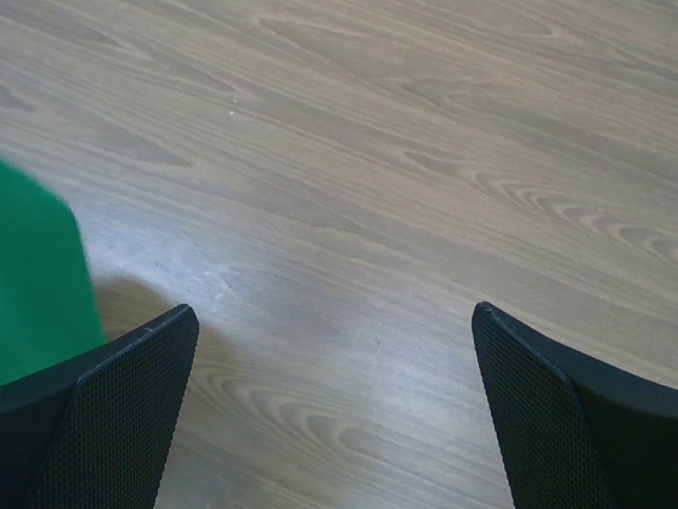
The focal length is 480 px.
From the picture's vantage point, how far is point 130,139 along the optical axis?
0.368 meters

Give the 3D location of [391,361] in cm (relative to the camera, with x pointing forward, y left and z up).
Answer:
(32.6, -3.6, -7.3)

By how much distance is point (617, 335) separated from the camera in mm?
336

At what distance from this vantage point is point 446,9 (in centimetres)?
41.5

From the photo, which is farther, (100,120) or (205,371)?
(100,120)

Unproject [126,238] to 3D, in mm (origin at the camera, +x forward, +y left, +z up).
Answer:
(345, 152, 11)

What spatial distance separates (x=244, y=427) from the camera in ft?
1.022

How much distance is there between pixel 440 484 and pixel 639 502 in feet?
0.882

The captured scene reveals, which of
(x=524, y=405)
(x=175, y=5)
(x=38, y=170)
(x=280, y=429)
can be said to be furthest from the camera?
(x=175, y=5)

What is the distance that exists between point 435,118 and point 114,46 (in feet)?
0.883

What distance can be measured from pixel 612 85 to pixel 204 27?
35.1 cm

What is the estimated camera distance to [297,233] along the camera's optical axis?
1.150 ft

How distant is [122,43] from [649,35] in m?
0.458

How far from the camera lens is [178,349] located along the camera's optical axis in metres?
0.134

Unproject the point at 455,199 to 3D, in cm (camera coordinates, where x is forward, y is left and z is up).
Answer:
(36.2, -8.9, 4.2)

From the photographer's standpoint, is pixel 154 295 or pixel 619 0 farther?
pixel 619 0

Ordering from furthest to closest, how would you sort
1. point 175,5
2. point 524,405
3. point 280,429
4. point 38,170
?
1. point 175,5
2. point 38,170
3. point 280,429
4. point 524,405

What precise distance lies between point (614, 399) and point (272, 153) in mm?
326

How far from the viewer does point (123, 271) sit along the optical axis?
338 millimetres

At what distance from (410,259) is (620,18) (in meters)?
0.305

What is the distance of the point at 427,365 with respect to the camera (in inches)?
12.85

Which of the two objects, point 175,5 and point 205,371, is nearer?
point 205,371

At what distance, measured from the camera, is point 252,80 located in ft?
1.268
